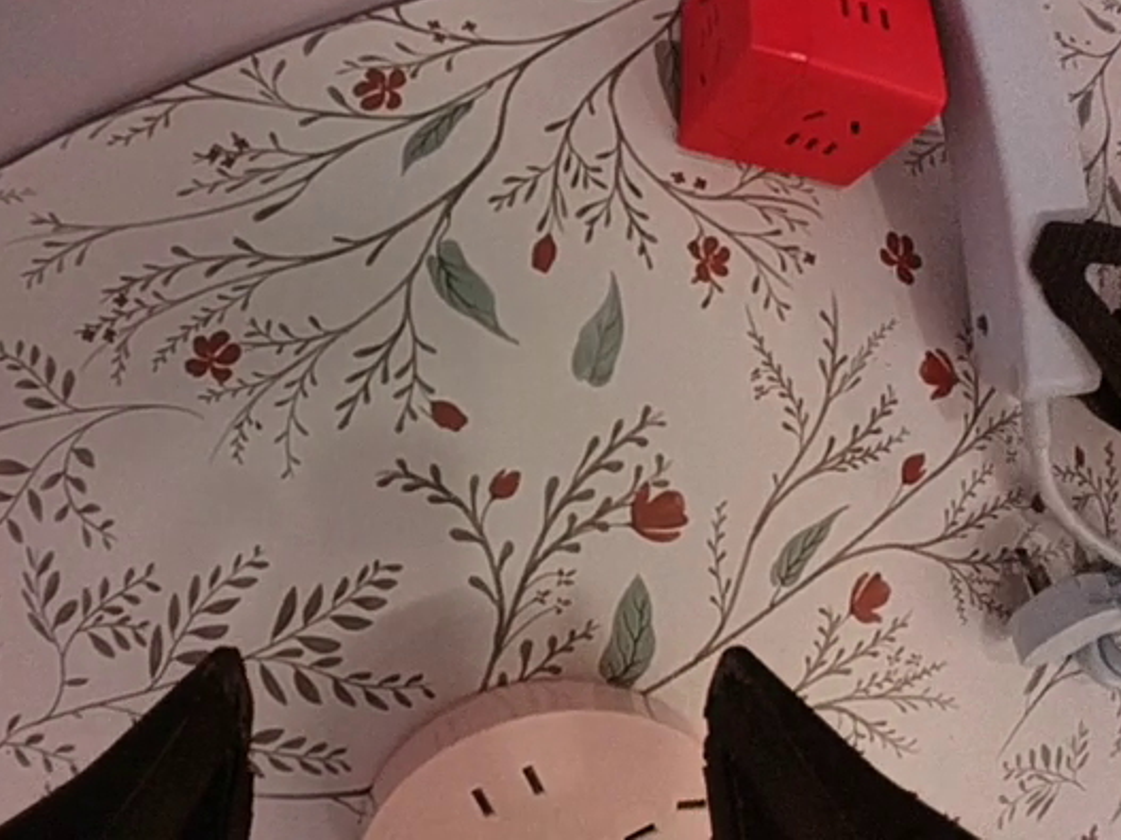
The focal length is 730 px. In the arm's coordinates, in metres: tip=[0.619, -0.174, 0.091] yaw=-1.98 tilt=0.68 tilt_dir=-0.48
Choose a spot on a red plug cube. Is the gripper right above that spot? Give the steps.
Red plug cube: pixel (813, 69)
Going straight down, the gripper lands at: (459, 604)
Error right in the picture ≈ 0.083 m
Error up in the picture ≈ 0.128 m
Picture right, in the arm's axes = (cos(yaw), sin(yaw)) = (cos(-1.98), sin(-1.98)) = (-0.398, -0.917)
Picture up, in the arm's axes = (-sin(yaw), cos(yaw)) = (0.917, -0.398)
Move = error right × picture right + error up × picture up = 0.083 × (-0.398, -0.917) + 0.128 × (0.917, -0.398) = (0.084, -0.127) m
Goal = tip + move = (0.619, -0.174) + (0.084, -0.127) = (0.703, -0.301) m
Distance to move = √(0.084² + (-0.127)²) = 0.152 m
Lined up (within 0.02 m)? 0.152 ≥ 0.02, so no
